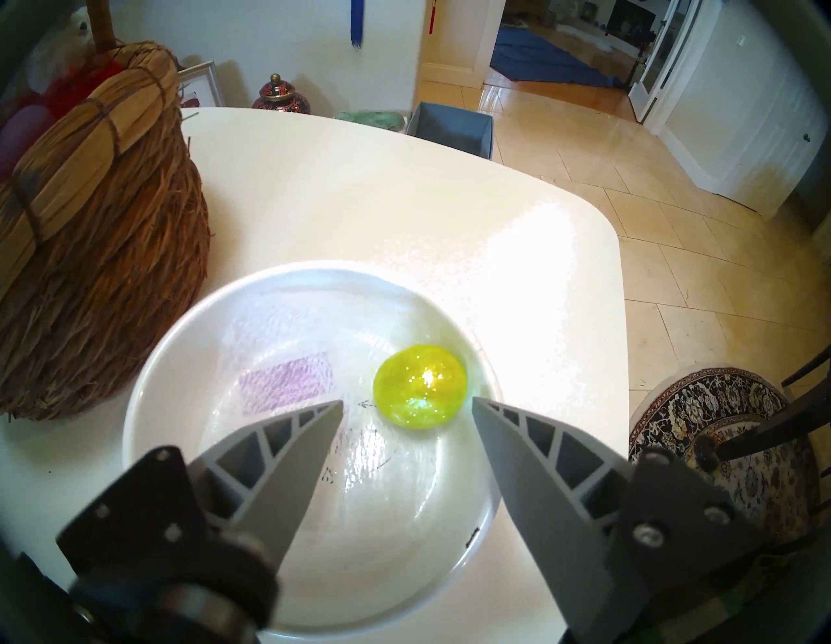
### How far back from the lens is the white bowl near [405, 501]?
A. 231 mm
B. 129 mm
B

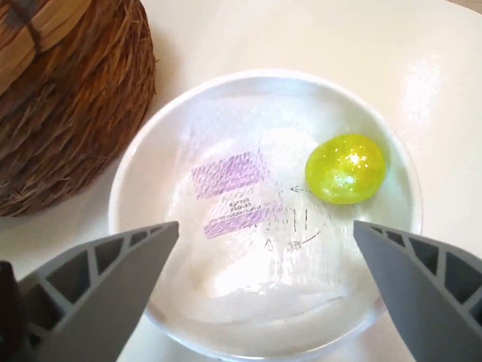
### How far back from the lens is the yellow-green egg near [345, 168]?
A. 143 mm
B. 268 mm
A

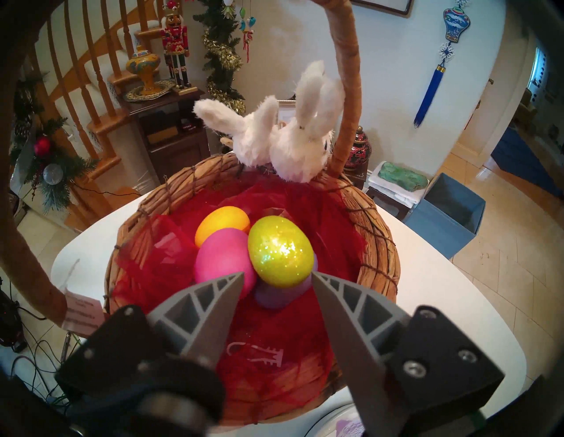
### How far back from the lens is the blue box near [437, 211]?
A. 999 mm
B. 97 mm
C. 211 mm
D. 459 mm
A

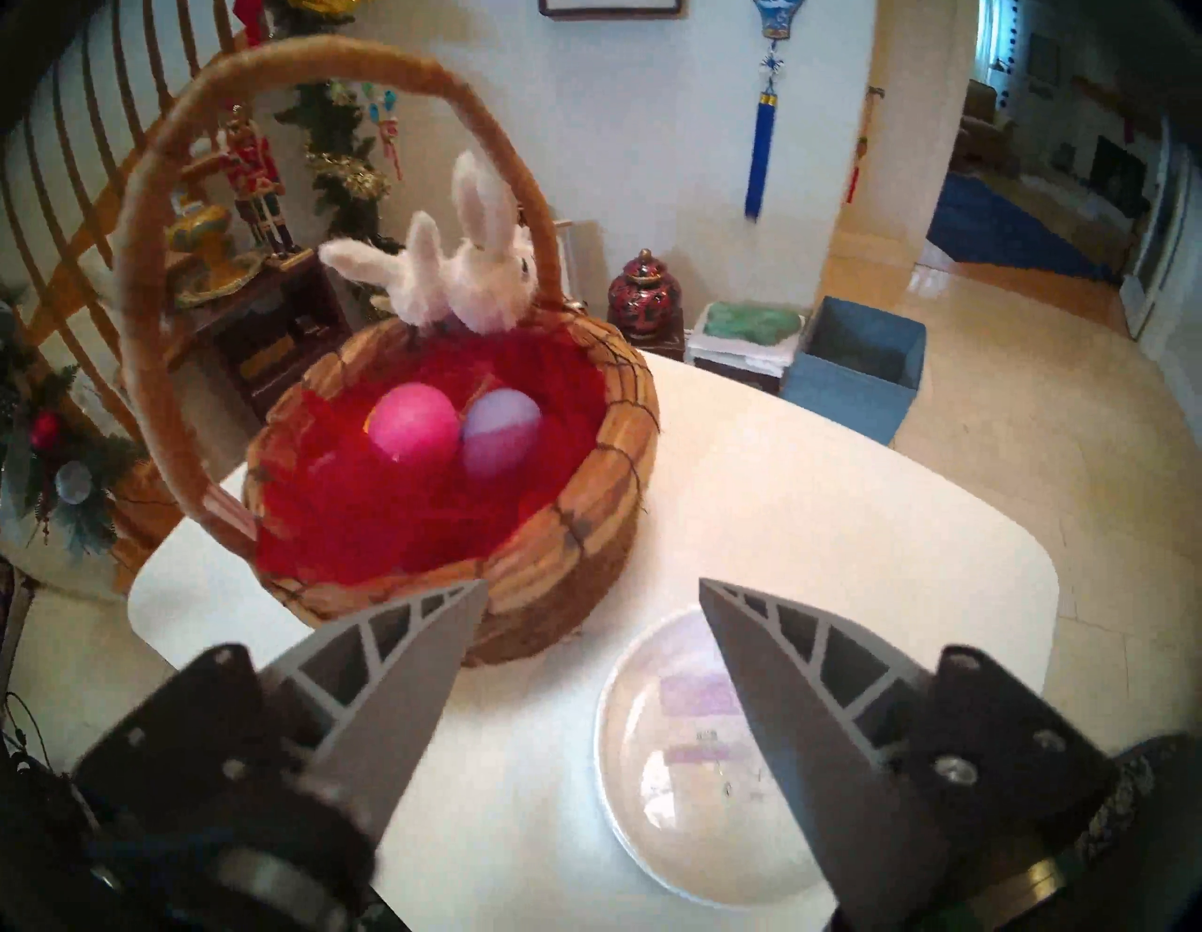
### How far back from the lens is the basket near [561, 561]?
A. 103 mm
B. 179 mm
B

